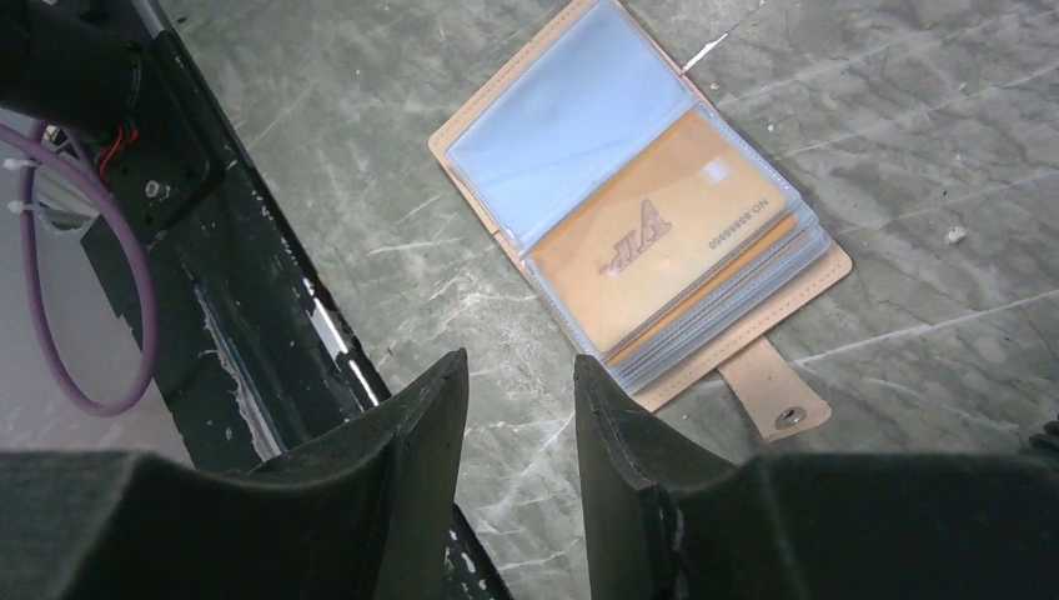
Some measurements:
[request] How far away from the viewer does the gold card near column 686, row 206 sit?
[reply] Somewhere near 0.202m.
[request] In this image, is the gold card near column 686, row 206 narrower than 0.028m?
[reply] Nope.
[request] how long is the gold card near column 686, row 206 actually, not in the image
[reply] Around 0.087m long.
